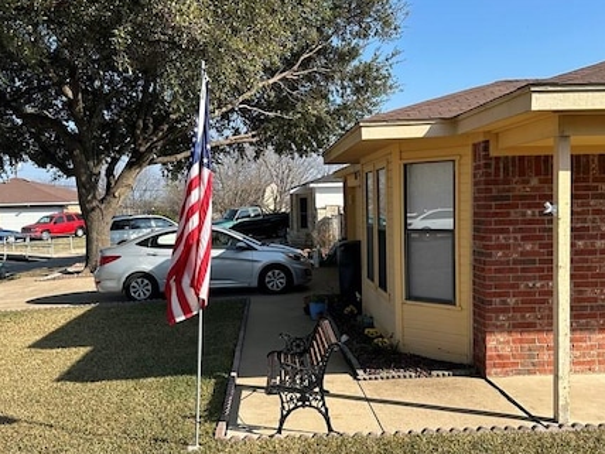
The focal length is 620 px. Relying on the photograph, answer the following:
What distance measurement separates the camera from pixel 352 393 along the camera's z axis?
19.3 ft

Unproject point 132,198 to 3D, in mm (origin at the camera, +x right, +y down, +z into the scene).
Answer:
(-19557, -3223, 70388)

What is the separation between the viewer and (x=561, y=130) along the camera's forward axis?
4.72m

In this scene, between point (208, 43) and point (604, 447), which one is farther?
point (208, 43)

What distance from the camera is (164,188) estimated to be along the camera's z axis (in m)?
63.1

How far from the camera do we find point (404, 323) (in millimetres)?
7170

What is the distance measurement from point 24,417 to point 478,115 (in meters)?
4.89

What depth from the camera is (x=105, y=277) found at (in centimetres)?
1251

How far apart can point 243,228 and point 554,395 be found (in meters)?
23.5

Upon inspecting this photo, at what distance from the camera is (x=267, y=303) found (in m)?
11.8

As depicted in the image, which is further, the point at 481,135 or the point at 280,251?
the point at 280,251

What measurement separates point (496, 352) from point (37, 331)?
23.1ft

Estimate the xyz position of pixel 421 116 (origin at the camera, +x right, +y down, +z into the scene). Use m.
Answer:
(1.23, -1.13, 6.48)

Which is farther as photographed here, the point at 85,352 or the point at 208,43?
the point at 208,43

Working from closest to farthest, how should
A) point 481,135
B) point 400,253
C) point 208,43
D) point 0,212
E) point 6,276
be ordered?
point 481,135 < point 400,253 < point 208,43 < point 6,276 < point 0,212

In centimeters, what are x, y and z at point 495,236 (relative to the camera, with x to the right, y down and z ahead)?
(186, 10, 604)

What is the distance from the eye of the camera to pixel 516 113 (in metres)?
4.76

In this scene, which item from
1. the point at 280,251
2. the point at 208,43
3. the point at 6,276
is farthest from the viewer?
the point at 6,276

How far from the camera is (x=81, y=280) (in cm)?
1708

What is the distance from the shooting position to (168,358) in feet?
24.9

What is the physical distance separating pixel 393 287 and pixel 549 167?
7.21 ft

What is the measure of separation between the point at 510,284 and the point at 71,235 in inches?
1531

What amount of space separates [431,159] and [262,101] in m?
12.5
